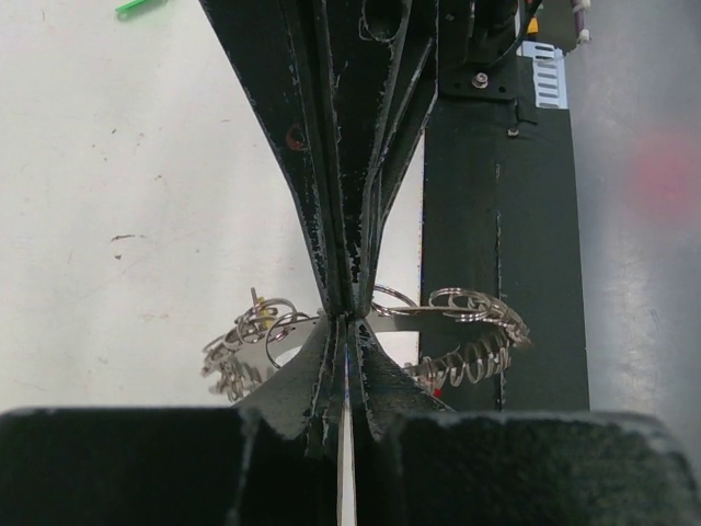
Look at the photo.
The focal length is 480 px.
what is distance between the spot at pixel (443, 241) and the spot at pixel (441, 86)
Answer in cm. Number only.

14.3

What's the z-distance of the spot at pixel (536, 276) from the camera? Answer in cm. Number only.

37.1

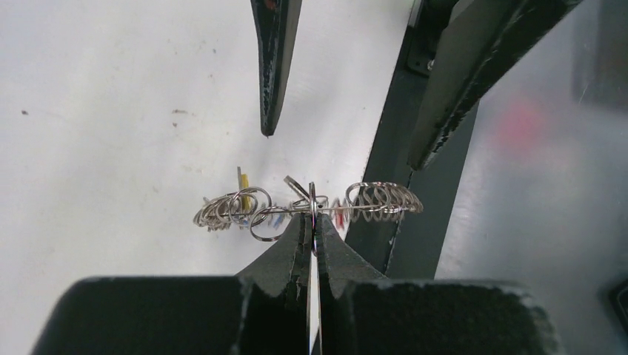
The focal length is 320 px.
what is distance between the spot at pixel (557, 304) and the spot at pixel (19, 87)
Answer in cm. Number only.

71.7

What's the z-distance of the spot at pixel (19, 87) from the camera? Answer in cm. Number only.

34.5

